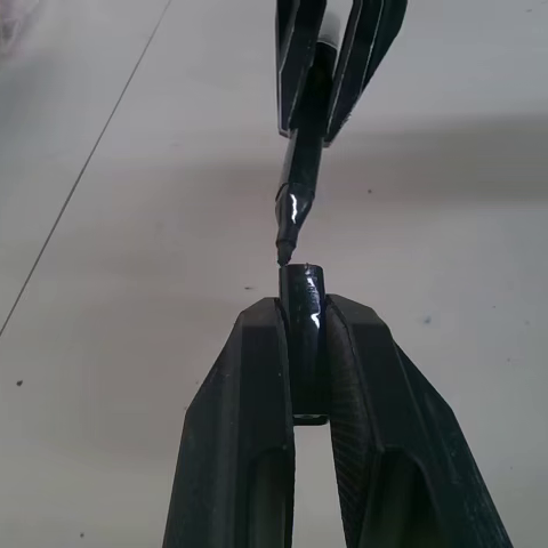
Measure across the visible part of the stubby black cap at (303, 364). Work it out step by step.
Actual size ~ 3.3 cm
Edge pixels: (301, 264), (305, 425)
Apparent size = sqrt((305 - 301)**2 + (425 - 264)**2) = 161 px
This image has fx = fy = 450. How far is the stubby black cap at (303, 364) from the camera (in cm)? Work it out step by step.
Depth = focal length * actual size / apparent size = 450 * 3.3 / 161 = 9.2 cm
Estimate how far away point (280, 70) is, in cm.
11.6
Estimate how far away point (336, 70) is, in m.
0.12
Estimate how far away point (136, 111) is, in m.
0.33
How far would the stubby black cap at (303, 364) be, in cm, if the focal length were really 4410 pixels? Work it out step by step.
Depth = focal length * actual size / apparent size = 4410 * 3.3 / 161 = 90.4 cm
